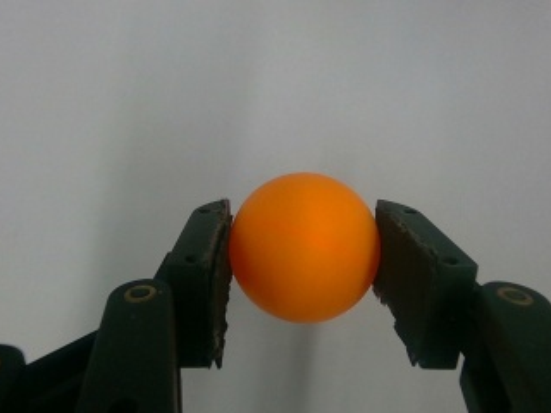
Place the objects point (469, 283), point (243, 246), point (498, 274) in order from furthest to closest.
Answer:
1. point (498, 274)
2. point (243, 246)
3. point (469, 283)

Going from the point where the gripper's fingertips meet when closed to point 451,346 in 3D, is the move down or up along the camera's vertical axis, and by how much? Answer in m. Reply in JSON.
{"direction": "down", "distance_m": 0.018}

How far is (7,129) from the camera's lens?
19.4 cm

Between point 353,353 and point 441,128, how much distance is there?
105mm

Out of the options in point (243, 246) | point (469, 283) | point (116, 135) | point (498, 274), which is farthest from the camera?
point (116, 135)

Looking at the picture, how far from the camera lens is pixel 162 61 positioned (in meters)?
0.188

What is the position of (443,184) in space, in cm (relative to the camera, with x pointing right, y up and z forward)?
(7.2, 0.9, 16.2)

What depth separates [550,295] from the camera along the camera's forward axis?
15.0cm

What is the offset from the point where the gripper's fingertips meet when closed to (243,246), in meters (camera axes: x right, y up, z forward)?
(-0.015, -0.002, -0.030)

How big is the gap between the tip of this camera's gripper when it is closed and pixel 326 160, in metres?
0.065

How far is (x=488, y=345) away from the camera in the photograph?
5.8cm

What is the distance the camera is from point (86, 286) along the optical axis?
6.86 inches

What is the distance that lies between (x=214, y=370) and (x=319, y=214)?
0.113 metres

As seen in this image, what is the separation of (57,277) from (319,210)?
0.153 m

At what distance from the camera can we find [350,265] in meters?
0.079

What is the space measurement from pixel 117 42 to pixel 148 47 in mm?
18

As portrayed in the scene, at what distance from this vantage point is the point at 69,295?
17.5cm

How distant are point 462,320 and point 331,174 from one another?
10.8cm

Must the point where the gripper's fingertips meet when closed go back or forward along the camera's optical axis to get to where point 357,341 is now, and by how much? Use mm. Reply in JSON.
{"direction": "forward", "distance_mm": 42}

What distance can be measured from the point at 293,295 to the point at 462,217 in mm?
111

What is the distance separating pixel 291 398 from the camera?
6.12 inches

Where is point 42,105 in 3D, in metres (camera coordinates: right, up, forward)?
(-0.122, 0.053, 0.193)

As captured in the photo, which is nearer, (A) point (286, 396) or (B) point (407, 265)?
(B) point (407, 265)

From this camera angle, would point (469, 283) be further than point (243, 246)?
No

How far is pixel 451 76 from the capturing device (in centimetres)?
16.9

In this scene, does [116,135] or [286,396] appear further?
[116,135]

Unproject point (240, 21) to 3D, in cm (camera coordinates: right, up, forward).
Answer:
(-1.8, 9.3, 18.7)
